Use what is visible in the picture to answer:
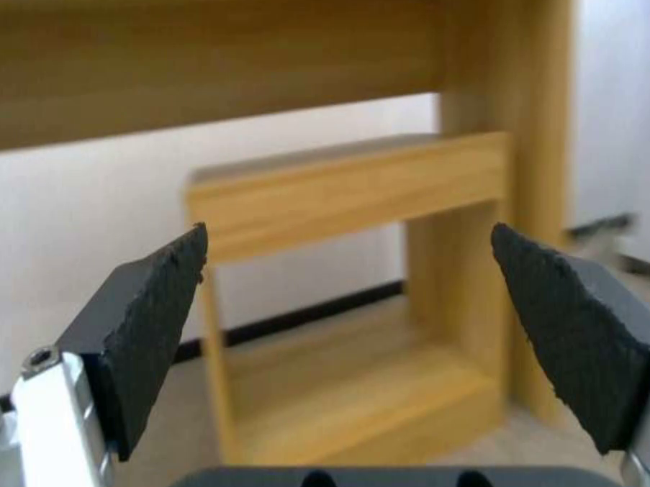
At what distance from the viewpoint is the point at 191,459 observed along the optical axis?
0.833 m

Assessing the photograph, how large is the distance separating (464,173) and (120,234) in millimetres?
975

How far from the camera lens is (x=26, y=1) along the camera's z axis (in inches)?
22.54

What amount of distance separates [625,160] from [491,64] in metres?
1.416

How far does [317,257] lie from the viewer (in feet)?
4.155

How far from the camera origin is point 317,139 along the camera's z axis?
3.901 ft

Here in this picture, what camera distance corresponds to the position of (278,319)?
1.268 metres

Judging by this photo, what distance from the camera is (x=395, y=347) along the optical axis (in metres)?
0.928

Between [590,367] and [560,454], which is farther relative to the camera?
[560,454]

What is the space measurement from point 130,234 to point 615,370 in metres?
1.193

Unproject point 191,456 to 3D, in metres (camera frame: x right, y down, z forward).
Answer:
(-0.323, 0.385, 0.841)

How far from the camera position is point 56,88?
0.677m

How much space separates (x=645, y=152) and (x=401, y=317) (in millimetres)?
966

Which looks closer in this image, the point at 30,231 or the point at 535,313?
the point at 535,313

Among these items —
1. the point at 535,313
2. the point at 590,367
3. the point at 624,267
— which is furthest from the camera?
the point at 624,267

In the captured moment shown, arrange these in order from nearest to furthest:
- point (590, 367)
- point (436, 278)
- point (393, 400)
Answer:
point (590, 367) → point (393, 400) → point (436, 278)

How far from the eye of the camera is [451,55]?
87.2 centimetres

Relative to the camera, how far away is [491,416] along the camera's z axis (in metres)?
0.779

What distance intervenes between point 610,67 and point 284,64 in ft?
5.175

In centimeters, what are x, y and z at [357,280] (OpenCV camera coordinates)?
(12.2, 10.4, 133.4)

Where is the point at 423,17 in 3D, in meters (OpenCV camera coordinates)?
(0.249, -0.430, 0.879)

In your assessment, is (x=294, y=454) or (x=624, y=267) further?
(x=624, y=267)

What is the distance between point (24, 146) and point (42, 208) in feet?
1.175
